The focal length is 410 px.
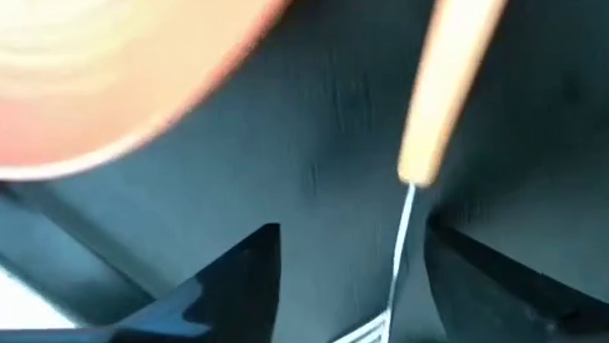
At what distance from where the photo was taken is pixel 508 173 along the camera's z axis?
0.09 metres

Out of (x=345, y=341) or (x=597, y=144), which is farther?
(x=345, y=341)

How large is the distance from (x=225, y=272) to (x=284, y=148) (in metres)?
0.04

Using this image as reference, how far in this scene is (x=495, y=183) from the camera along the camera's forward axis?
0.09 m

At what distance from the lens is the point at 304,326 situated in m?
0.15

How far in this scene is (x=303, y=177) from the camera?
114 mm

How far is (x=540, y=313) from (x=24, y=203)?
185 mm

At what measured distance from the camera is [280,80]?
10.1cm

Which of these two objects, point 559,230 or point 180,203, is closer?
point 559,230

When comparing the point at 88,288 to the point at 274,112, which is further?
the point at 88,288

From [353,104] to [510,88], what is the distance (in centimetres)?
3.5

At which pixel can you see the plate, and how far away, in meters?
[85,56], 0.110 meters

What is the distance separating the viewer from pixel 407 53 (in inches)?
3.41

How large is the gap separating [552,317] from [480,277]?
18 millimetres

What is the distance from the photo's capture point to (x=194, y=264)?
0.502ft

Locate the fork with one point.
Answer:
[422, 130]

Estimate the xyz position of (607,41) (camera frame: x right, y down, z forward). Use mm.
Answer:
(56, -24, 72)

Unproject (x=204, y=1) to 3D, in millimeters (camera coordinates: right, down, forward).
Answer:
(-22, -38, 92)

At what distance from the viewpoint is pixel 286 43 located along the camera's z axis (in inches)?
3.75
